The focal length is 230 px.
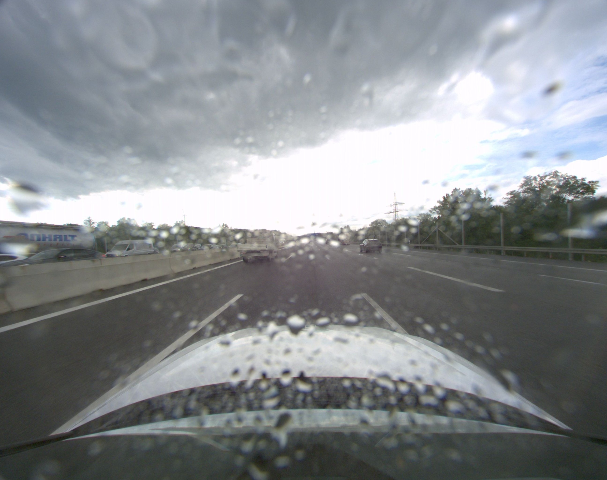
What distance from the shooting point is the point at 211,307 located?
529 centimetres

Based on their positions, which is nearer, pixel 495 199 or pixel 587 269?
pixel 587 269

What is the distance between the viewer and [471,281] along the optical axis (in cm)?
799

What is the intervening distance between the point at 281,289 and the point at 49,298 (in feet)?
19.8

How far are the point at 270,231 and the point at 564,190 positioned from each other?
160ft

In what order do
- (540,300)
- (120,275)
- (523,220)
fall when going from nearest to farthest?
(540,300)
(120,275)
(523,220)

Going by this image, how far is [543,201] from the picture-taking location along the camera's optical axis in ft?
125

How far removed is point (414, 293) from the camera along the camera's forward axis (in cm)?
632

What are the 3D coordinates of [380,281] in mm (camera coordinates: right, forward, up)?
(2647, 8264, -1541)

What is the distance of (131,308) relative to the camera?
5.36 metres

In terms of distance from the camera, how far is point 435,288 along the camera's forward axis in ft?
22.7

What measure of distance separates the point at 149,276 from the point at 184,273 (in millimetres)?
1952

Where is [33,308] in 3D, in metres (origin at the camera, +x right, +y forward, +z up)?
(-6.74, 5.58, -1.69)

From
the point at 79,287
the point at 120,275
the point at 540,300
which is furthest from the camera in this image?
the point at 120,275

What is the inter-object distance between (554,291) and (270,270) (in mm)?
10457

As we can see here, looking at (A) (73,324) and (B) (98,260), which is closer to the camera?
(A) (73,324)

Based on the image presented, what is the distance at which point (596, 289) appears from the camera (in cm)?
643

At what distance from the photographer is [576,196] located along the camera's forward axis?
3769 cm

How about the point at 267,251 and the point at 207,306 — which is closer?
the point at 207,306

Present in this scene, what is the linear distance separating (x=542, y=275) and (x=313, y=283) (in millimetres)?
9221

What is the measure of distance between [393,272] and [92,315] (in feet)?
33.0

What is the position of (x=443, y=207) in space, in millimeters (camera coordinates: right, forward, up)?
(39819, 66750, 9168)

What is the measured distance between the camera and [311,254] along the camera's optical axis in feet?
87.1
